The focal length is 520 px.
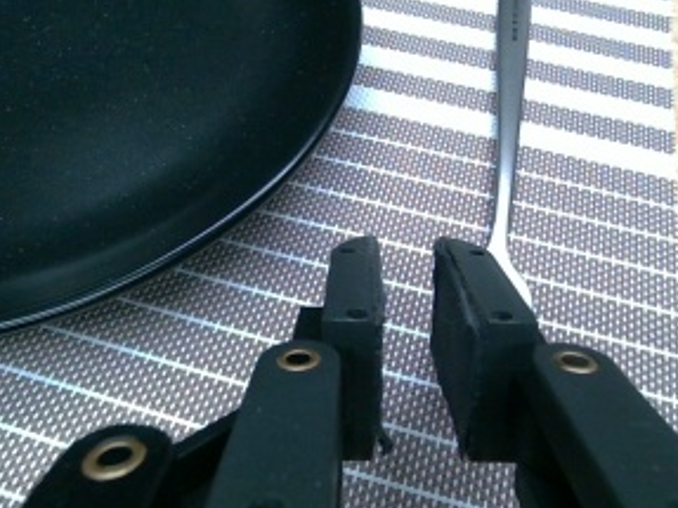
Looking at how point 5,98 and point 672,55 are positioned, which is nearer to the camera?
point 5,98

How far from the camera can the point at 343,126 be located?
0.173 meters

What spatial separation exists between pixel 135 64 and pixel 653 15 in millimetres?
202

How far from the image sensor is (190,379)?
130 millimetres

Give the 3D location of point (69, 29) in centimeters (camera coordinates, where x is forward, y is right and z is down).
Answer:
(18.7, -9.5, -7.9)

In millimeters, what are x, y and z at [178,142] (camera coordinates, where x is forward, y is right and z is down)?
(158, -48, -33)

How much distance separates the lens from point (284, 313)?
0.455 feet

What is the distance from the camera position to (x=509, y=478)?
0.116m

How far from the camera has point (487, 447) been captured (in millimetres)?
76

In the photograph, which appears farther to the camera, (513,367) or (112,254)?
(112,254)

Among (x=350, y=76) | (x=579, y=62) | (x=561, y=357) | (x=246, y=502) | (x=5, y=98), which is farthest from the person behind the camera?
(x=579, y=62)

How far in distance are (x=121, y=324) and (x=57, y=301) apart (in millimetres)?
29

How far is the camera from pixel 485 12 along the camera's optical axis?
205mm

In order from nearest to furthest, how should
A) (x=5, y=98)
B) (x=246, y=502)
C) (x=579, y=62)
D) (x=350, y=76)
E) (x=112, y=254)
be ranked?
(x=246, y=502), (x=112, y=254), (x=350, y=76), (x=5, y=98), (x=579, y=62)

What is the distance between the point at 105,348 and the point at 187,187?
48 millimetres

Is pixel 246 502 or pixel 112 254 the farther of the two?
pixel 112 254

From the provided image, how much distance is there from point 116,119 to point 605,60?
0.175m

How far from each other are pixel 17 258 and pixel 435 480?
0.116 metres

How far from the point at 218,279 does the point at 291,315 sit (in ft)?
0.077

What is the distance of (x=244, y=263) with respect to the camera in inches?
5.77

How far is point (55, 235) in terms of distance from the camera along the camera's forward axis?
0.139 metres

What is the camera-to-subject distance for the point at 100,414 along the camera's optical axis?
0.126m

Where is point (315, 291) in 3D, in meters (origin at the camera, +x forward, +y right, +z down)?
(0.142, -0.006, 0.010)
